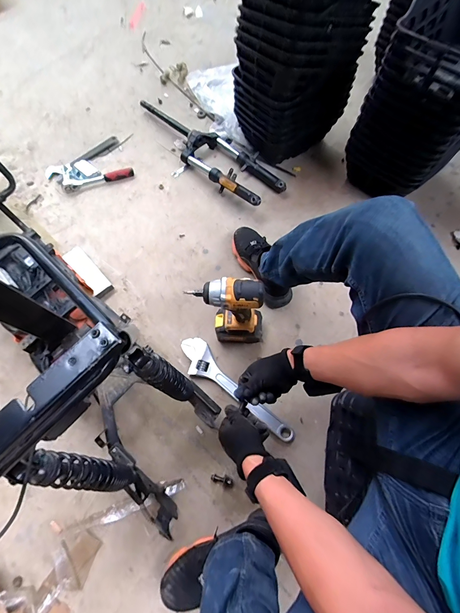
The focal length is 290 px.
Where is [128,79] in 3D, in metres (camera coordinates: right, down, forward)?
(-0.448, -1.005, 1.293)

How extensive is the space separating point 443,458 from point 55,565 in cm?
75.6

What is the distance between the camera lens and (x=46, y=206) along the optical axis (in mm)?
1009

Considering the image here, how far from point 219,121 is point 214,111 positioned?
0.06 metres

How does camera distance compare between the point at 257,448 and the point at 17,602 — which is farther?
the point at 17,602

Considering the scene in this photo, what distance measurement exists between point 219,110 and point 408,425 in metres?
1.21

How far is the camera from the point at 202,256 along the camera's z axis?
91.9 centimetres

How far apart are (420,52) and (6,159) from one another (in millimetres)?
1336

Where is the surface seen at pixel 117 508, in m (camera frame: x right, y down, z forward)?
(-0.250, 0.449, 0.651)

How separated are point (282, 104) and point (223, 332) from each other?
706mm

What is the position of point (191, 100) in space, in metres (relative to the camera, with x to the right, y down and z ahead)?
(-0.160, -0.861, 1.223)

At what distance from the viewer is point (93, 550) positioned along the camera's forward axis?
62.8cm

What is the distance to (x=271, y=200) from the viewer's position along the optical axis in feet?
3.29

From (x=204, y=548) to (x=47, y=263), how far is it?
596 mm

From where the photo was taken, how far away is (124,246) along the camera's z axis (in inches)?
37.24

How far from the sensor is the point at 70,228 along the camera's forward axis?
97.6cm

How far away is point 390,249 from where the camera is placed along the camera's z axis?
395mm

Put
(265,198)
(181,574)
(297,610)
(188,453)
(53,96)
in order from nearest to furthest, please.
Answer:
1. (297,610)
2. (181,574)
3. (188,453)
4. (265,198)
5. (53,96)

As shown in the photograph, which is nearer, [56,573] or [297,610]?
[297,610]

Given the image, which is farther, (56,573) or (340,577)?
(56,573)

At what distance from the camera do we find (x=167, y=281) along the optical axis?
0.89 m

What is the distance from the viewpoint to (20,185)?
3.439 ft

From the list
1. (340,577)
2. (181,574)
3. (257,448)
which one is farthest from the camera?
(181,574)
